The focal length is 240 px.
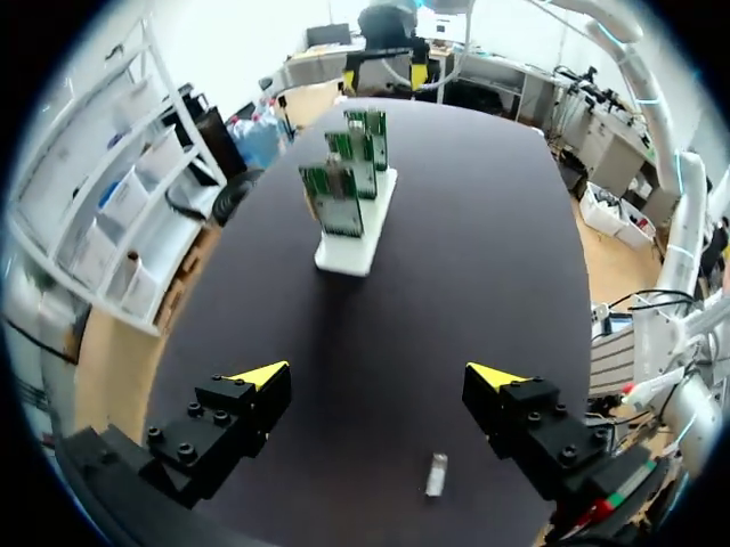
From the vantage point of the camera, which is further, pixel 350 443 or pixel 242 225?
pixel 242 225

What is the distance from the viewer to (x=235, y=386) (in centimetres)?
6.7

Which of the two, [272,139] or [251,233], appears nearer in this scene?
[251,233]

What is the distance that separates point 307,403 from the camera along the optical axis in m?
0.25

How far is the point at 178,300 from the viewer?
1151mm

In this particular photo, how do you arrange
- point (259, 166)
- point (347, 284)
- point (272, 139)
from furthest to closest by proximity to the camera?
point (259, 166) → point (272, 139) → point (347, 284)

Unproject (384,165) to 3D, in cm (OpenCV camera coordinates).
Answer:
(1.5, -19.0, 37.3)

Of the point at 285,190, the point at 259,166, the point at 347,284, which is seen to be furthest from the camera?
the point at 259,166

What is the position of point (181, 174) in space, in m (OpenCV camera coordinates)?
(-1.532, -0.820, 1.295)

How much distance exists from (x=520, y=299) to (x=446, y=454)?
0.23 metres

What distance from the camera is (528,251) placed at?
0.33 m

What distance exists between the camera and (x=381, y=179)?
40.6 centimetres

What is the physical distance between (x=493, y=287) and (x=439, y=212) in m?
0.15

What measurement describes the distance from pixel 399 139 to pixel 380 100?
0.29 m

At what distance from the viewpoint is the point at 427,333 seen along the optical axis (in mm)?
287

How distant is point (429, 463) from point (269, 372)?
0.24 m

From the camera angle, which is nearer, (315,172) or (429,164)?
(315,172)

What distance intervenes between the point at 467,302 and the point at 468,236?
112 millimetres

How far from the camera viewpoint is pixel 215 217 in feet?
2.49

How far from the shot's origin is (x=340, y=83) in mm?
1126

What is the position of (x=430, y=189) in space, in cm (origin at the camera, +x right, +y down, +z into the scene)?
(9.8, -16.0, 40.3)

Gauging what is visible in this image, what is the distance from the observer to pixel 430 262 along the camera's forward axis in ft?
1.09

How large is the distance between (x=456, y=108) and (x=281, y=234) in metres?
0.65
